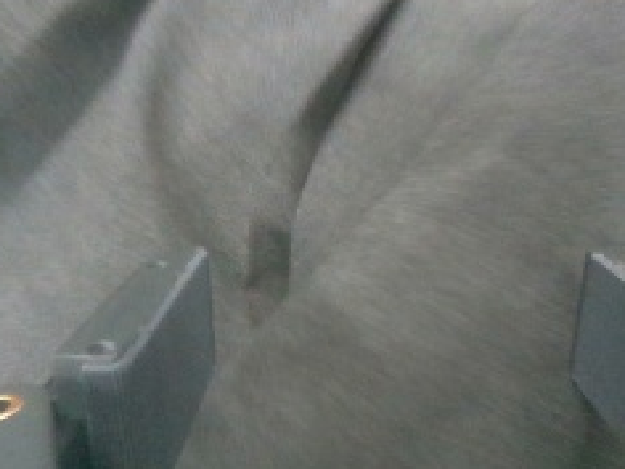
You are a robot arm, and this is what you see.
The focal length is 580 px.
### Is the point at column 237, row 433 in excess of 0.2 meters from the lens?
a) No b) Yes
a

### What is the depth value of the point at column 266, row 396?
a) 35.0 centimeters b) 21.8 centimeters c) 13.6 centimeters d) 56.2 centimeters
c

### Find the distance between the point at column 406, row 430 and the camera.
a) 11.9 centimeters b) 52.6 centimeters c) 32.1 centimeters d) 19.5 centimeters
a

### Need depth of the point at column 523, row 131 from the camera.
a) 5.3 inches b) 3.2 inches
a

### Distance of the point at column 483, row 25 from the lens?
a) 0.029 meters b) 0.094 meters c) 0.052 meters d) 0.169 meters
d

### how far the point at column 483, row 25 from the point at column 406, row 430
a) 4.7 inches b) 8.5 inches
a

